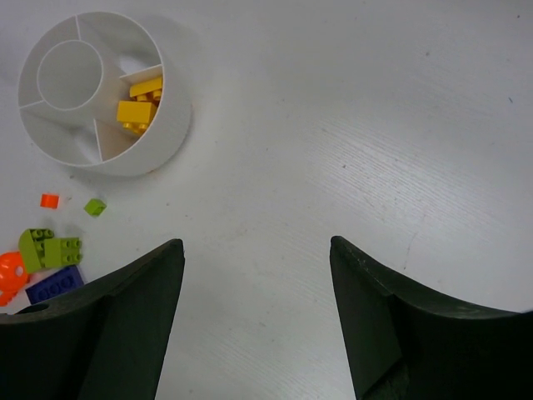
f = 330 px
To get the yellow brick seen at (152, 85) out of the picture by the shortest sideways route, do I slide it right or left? left
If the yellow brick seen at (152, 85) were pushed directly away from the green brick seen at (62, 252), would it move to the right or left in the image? right
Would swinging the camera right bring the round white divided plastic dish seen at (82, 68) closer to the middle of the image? no
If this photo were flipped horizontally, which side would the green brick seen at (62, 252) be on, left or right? right
